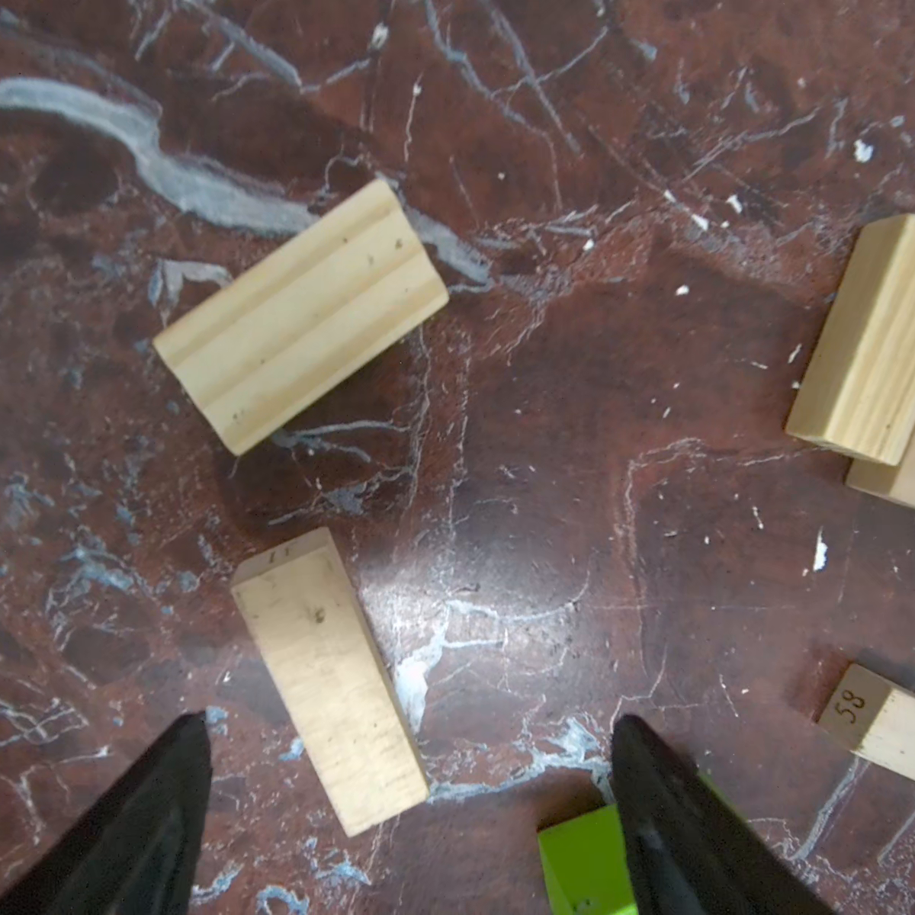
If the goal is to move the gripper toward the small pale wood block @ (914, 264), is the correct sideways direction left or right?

right

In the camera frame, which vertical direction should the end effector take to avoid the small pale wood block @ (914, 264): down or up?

down

